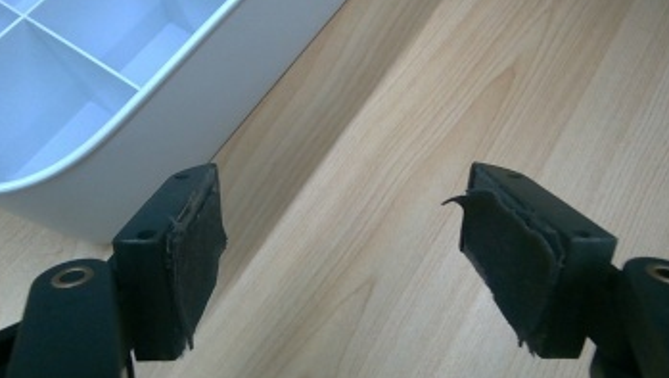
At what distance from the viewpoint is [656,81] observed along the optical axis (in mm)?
237

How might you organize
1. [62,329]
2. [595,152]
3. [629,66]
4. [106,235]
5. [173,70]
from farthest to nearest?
[629,66]
[595,152]
[106,235]
[173,70]
[62,329]

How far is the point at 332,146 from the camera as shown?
0.679ft

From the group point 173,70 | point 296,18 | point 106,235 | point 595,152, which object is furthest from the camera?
point 595,152

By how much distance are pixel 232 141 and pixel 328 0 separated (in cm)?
8.7

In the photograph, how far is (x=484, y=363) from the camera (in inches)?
6.87

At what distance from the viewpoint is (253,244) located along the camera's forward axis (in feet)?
0.609

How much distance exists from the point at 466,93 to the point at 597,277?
175mm

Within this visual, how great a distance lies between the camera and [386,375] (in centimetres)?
17.0

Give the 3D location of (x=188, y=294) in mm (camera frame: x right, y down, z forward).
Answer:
(-28, 20, 78)

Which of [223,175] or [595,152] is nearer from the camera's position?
[223,175]

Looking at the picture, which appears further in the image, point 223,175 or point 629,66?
point 629,66

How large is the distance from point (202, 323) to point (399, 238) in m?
0.094

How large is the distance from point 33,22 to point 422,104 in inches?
6.86

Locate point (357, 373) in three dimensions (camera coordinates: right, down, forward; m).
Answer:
(0.009, 0.076, 0.169)

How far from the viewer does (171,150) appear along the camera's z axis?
15.5cm

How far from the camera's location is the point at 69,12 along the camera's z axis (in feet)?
0.558

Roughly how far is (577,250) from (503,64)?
0.197 metres

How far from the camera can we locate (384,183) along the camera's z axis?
20.2cm

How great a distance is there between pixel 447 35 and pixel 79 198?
0.666 ft

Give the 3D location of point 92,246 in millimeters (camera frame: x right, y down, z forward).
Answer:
(-108, 26, 179)

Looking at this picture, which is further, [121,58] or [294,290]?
[121,58]

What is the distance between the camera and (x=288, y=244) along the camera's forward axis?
7.36 inches
